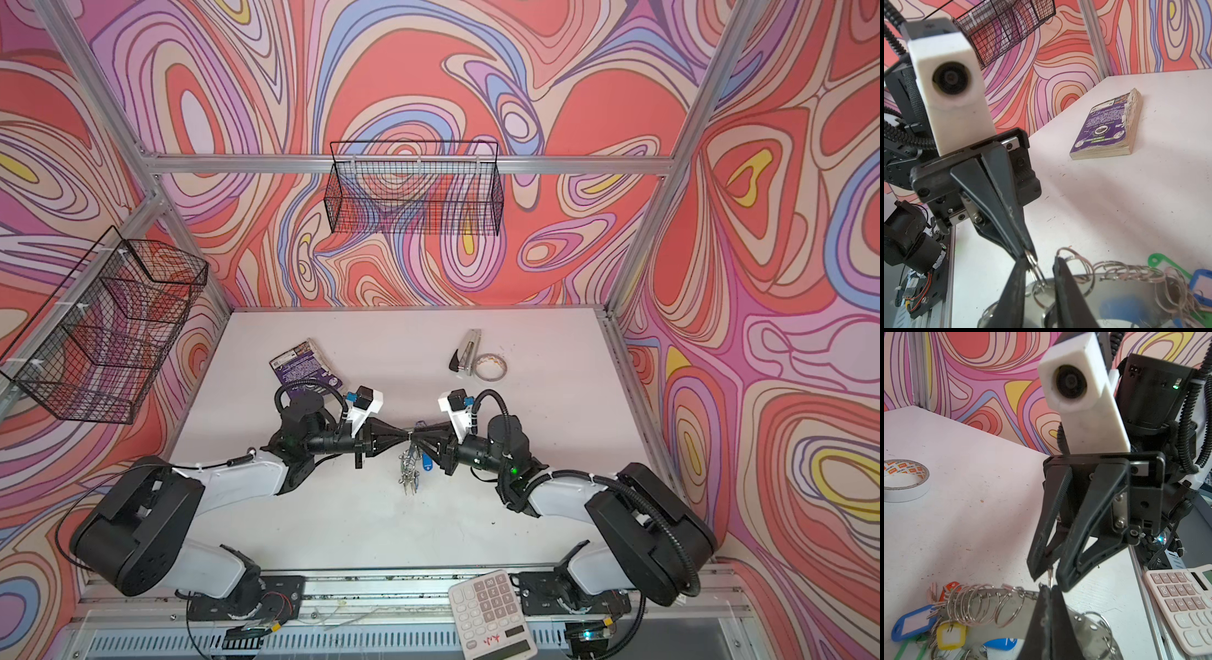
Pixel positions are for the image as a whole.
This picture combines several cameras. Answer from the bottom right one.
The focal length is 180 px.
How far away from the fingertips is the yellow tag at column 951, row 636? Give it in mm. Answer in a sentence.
The gap from the gripper tips to the yellow tag at column 951, row 636 is around 125 millimetres.
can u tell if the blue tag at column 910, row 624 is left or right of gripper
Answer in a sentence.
Compared with the jaws, the blue tag at column 910, row 624 is off to the left.
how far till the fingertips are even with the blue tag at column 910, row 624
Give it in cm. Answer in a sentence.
Along the tool axis, the blue tag at column 910, row 624 sits beyond the tool tip by 4.9 centimetres.
